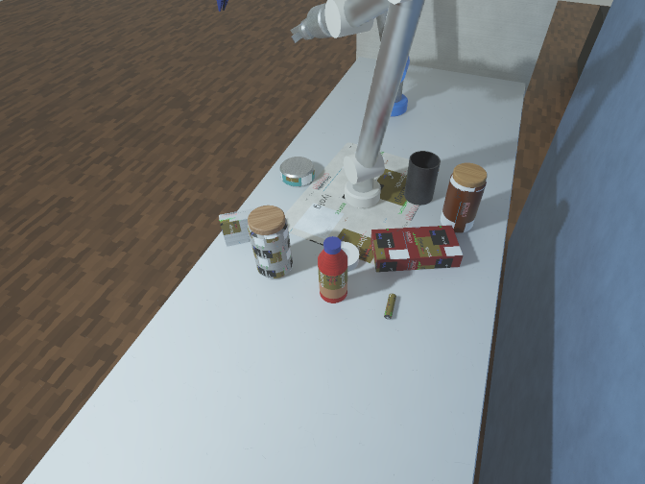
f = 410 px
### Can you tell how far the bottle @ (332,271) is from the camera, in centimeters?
71.2 cm

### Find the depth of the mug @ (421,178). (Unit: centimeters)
90.4 cm

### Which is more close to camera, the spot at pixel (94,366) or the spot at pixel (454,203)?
the spot at pixel (454,203)

